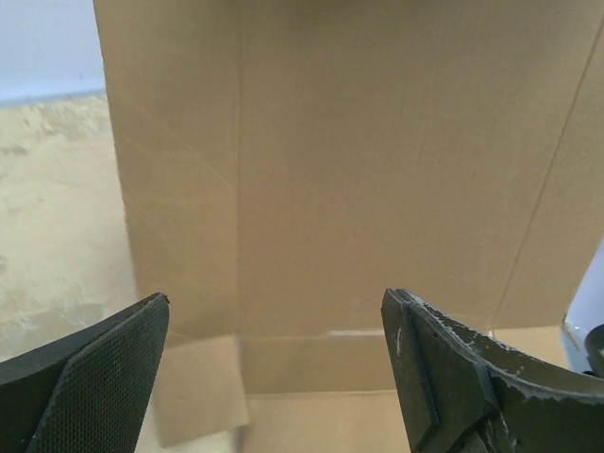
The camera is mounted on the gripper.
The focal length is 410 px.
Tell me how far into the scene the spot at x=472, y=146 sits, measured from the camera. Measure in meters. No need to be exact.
0.22 meters

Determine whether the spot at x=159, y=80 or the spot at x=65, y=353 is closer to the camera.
the spot at x=65, y=353

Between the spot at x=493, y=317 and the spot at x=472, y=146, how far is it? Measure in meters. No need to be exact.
0.13 meters

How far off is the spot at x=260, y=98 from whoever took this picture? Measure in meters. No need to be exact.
0.19 meters

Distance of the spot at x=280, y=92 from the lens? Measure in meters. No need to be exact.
0.19 meters

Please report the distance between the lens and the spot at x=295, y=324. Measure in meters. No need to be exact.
0.27 meters

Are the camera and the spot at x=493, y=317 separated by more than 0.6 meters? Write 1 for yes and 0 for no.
0

